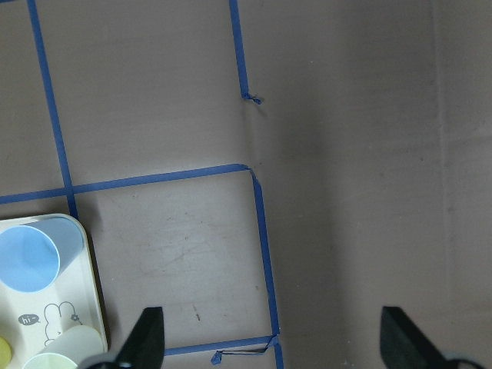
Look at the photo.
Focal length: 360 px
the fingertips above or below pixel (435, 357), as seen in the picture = above
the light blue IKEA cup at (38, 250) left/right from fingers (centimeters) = 28 left
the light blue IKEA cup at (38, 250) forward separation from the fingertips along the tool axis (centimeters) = 29
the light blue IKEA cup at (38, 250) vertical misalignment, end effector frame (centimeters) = 6 down
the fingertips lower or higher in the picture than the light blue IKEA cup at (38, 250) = lower
